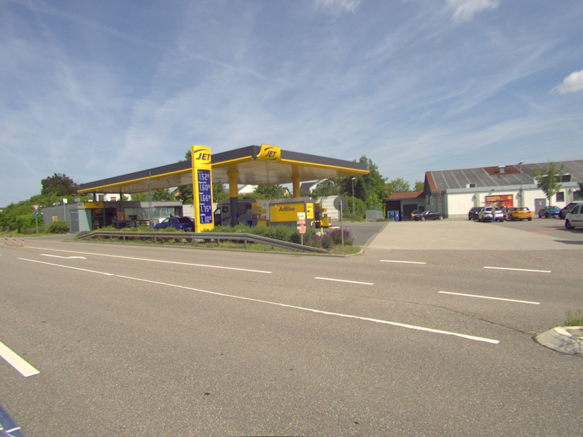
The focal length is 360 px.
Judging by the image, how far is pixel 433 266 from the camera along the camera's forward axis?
1054cm

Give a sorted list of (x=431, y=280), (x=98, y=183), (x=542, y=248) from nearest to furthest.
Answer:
(x=431, y=280) < (x=542, y=248) < (x=98, y=183)

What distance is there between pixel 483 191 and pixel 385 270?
168ft

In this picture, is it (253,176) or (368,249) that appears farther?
(253,176)

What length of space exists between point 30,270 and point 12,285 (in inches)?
132

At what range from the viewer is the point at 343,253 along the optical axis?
46.1 feet

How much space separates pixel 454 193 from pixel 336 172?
97.0 feet

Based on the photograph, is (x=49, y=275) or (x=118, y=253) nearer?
(x=49, y=275)

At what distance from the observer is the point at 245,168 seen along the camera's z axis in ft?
89.9

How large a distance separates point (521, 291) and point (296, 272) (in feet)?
16.4

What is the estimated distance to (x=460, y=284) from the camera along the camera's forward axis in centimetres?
783

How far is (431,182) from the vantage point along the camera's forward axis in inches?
2646

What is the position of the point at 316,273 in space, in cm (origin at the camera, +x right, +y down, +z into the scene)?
(64, 142, 969)

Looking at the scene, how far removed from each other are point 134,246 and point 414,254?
17.1 metres

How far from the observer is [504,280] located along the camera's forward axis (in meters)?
8.11

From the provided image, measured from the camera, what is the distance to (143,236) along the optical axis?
22650 millimetres

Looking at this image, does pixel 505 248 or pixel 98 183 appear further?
pixel 98 183

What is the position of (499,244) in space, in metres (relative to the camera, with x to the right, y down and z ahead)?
(9.20, 1.12, 16.70)

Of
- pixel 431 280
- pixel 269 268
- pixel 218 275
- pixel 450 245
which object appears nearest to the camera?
pixel 431 280

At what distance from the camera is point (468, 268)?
32.4 ft

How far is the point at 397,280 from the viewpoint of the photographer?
8528 millimetres

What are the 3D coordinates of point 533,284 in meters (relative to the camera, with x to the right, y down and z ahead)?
(4.93, 1.31, 7.72)

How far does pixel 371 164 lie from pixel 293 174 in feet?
142
